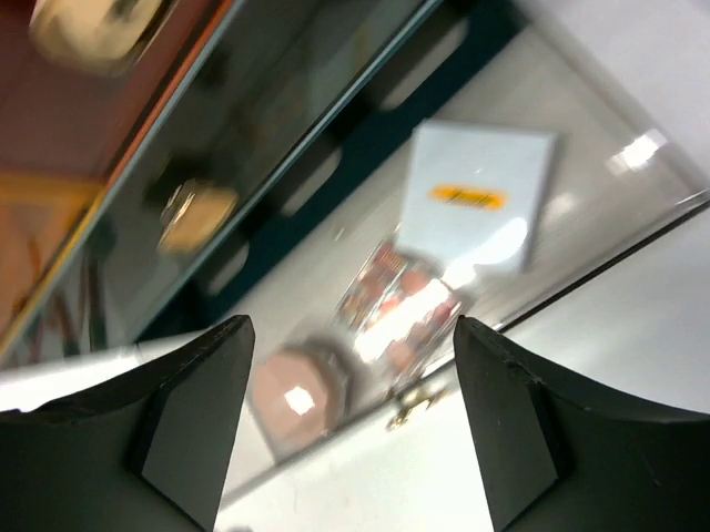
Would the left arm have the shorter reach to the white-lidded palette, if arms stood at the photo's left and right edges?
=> No.
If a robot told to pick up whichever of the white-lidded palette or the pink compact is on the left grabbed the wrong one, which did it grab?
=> The white-lidded palette.
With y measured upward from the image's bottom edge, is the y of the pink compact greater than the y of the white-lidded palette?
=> No.
